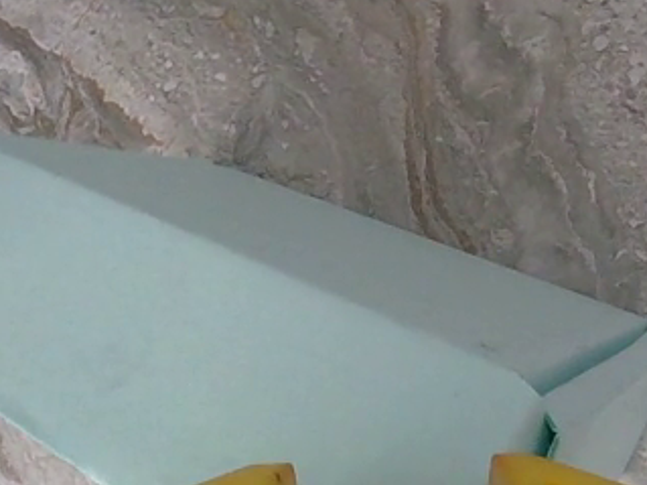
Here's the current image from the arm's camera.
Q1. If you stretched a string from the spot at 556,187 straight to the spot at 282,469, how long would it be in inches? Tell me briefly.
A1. Straight line: 5.5in.

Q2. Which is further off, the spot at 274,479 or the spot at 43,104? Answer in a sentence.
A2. The spot at 43,104 sits farther back.

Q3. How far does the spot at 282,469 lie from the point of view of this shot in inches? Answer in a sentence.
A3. I'd estimate 3.5in.

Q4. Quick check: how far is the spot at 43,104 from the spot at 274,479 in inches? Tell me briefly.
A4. roughly 10.4in

